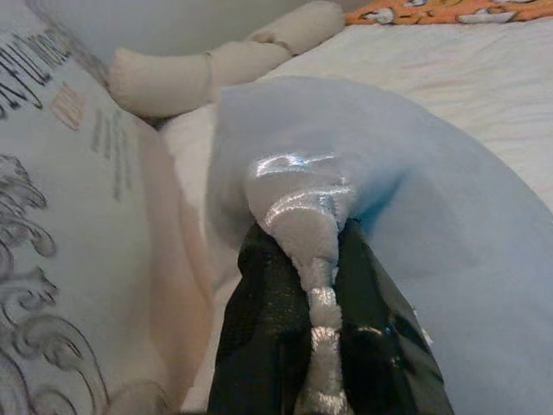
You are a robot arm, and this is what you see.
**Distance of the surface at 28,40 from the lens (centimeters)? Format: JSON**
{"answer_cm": 55.6}

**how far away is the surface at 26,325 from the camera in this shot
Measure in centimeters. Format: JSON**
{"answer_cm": 18.0}

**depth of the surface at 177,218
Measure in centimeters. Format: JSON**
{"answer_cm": 52.9}

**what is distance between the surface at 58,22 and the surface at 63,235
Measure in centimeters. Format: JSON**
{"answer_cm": 92.9}

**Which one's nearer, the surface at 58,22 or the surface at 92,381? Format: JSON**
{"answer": "surface at 92,381"}

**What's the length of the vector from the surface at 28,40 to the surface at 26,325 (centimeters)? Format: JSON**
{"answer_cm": 56.7}

